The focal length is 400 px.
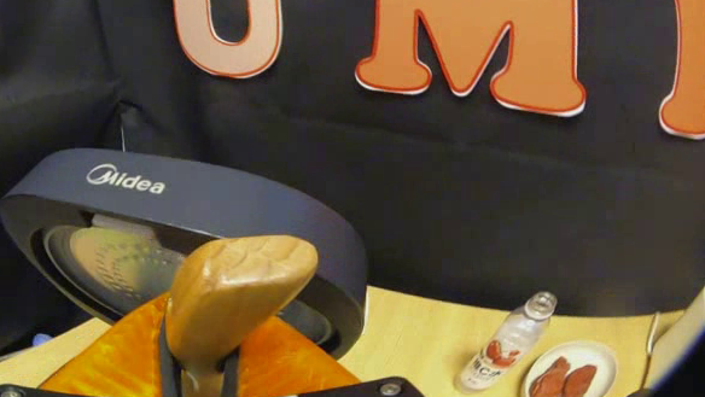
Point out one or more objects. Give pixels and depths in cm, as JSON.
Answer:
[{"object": "cooker lid", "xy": [191, 223], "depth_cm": 11.2}]

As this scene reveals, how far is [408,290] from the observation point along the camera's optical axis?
706 mm

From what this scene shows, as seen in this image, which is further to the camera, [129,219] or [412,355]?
[412,355]

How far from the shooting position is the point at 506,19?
1.508 feet

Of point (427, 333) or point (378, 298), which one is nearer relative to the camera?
point (427, 333)

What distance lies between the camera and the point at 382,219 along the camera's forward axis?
66.0 cm

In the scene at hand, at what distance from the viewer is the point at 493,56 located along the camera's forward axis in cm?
49.1

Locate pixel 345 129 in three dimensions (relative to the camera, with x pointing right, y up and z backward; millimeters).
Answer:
(-9, 122, -609)

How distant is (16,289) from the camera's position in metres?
0.773

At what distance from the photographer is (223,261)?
3.55 inches

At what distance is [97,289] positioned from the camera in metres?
0.220

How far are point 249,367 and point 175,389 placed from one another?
0.077ft

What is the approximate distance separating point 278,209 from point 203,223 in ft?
0.094

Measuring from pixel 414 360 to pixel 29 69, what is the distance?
3.093 feet

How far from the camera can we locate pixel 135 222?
112mm

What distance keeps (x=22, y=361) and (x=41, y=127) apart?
555mm

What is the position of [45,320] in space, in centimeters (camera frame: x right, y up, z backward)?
(-90.4, -52.2, -91.1)

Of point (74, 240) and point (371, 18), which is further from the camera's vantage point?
point (371, 18)
